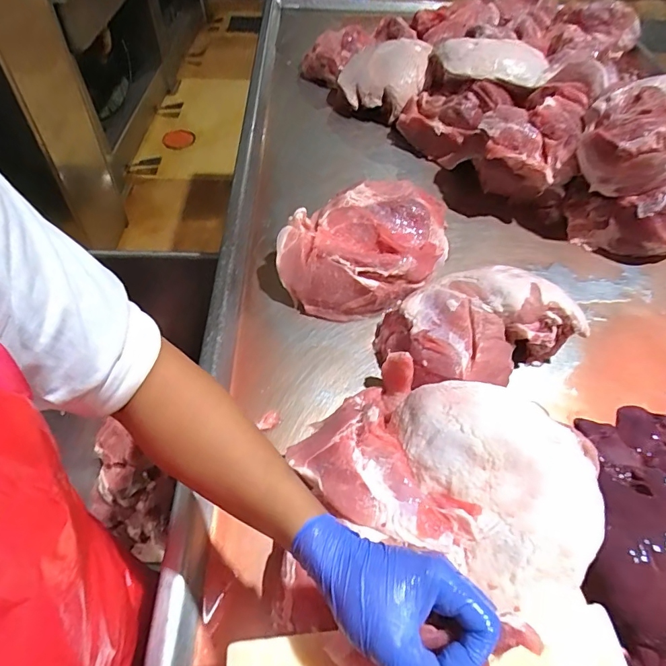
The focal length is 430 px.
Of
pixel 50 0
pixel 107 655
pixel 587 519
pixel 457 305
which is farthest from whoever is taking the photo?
pixel 50 0

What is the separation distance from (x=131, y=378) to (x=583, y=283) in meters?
0.720

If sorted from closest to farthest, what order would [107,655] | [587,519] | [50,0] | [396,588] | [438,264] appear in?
[396,588] → [107,655] → [587,519] → [438,264] → [50,0]

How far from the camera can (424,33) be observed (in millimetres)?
1123

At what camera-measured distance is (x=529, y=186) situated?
0.795m

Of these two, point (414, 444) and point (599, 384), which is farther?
point (599, 384)

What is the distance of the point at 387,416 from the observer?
55.4 centimetres

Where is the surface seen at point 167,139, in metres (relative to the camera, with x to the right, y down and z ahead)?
(-0.882, -1.029, 2.300)

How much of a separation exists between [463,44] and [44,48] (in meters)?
1.275

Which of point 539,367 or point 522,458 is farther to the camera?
point 539,367

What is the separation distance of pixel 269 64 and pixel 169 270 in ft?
1.909

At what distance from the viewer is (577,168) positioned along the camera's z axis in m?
0.740

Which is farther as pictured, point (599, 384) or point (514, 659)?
point (599, 384)

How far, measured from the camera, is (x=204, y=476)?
34.5 cm

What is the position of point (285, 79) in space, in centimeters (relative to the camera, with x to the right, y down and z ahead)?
(-12.5, -66.9, 113.8)

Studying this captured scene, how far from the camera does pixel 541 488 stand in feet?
1.415

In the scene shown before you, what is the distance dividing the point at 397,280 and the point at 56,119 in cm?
153.2

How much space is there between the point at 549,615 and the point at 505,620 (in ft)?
0.467

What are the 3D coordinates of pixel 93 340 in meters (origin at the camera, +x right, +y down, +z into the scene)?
(-0.166, 0.005, 0.301)

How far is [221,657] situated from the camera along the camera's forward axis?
0.435 metres

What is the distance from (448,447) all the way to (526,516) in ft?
0.315

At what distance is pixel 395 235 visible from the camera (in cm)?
69.6

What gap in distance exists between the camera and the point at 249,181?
857 mm
